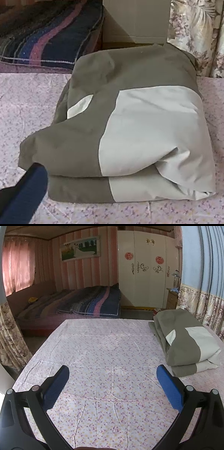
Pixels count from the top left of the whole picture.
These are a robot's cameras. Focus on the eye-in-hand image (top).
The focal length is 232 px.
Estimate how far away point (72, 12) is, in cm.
221.6
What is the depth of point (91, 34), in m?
1.755
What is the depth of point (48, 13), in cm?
221.3
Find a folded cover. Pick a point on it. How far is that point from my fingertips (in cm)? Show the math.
Where the fingertips would meet: pixel (143, 159), depth ≈ 12.9 cm
Folded cover: pixel (137, 134), depth ≈ 28.2 cm
Forward = object depth − fingertip depth = 28.2 − 12.9 = 15.3 cm
Right of the fingertips ≈ -0.6 cm
Down from the fingertips ≈ 1.2 cm
Distance = √(forward² + right² + down²) = √(15.3² + (-0.6)² + 1.2²) = 15.4 cm
